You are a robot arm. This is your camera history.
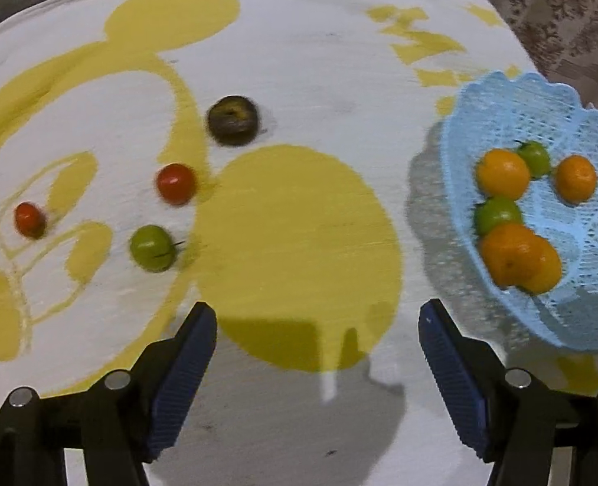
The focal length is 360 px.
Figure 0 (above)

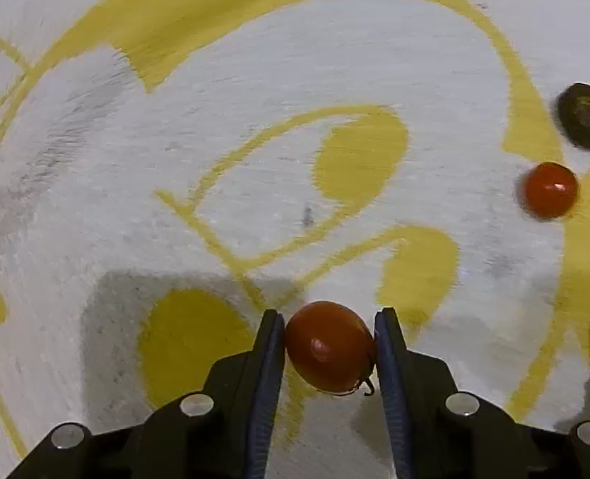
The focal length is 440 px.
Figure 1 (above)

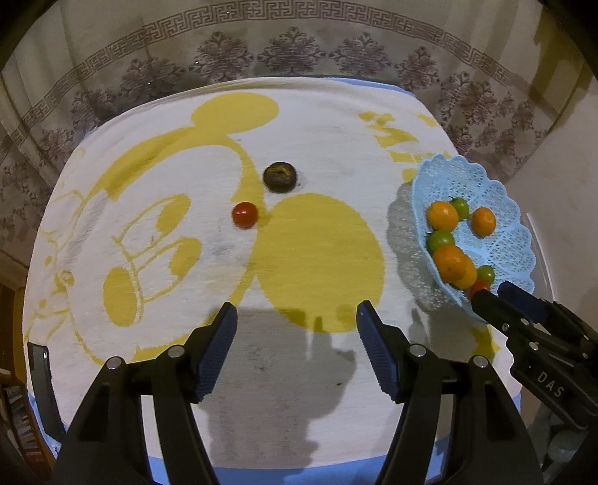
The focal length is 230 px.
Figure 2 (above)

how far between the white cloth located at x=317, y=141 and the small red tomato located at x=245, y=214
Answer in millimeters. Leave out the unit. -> 154
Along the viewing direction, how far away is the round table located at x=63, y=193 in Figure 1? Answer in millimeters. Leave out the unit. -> 187
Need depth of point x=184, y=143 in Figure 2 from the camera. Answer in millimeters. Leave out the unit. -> 292
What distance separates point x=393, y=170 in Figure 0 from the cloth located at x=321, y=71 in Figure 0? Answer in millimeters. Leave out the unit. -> 108
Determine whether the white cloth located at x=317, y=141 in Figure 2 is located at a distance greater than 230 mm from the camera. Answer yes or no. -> Yes
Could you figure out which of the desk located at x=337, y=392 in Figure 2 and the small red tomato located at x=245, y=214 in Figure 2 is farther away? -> small red tomato
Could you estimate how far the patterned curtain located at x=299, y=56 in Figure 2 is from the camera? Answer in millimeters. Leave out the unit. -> 366
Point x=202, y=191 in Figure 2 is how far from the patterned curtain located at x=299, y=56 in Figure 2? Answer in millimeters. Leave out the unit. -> 373
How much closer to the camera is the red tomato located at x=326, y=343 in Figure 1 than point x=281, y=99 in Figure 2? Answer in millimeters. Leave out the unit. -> 230
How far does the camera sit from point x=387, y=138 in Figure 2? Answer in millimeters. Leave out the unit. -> 299
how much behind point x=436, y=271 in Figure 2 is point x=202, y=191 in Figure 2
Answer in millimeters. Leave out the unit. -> 95
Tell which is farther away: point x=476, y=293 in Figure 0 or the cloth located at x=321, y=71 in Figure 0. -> cloth located at x=321, y=71 in Figure 0
